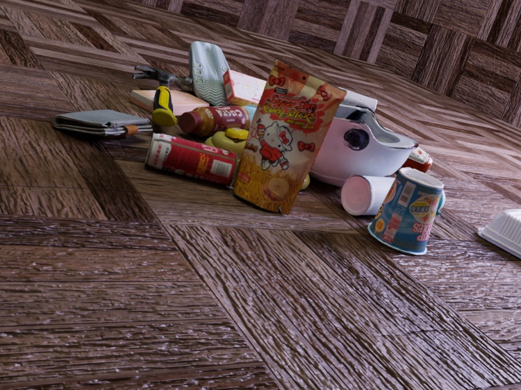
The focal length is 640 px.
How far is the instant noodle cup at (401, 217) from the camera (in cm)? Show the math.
Edges: (424, 173), (392, 248)
Real size across the line of sight ≈ 12.6 cm
Size in the image = √((424 − 392)² + (248 − 173)²) = 82 px
Depth = focal length × real size / size in the image = 640 × 12.6 / 82 = 98.3 cm
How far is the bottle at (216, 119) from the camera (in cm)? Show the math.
Edges: (177, 123), (252, 118)
Real size across the line of sight ≈ 14.4 cm
Size in the image = √((252 − 177)² + (123 − 118)²) = 75 px
Depth = focal length × real size / size in the image = 640 × 14.4 / 75 = 122.9 cm
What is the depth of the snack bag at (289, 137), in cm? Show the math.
Edges: (310, 75), (251, 204)
Real size across the line of sight ≈ 21.1 cm
Size in the image = √((310 − 251)² + (204 − 75)²) = 142 px
Depth = focal length × real size / size in the image = 640 × 21.1 / 142 = 95.1 cm
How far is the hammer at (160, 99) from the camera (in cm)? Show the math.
Edges: (134, 67), (190, 85)
Real size across the line of sight ≈ 11.4 cm
Size in the image = √((190 − 134)² + (85 − 67)²) = 59 px
Depth = focal length × real size / size in the image = 640 × 11.4 / 59 = 123.7 cm
